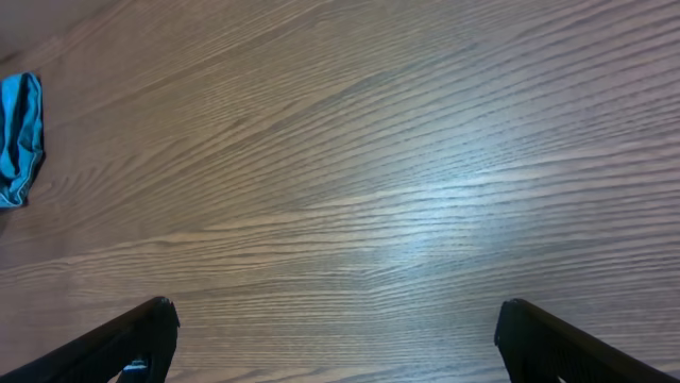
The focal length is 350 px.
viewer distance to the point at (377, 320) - 330 mm
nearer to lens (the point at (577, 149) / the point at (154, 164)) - The point at (577, 149)
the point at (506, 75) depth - 309 mm
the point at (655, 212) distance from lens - 260 mm
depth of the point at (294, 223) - 373 mm
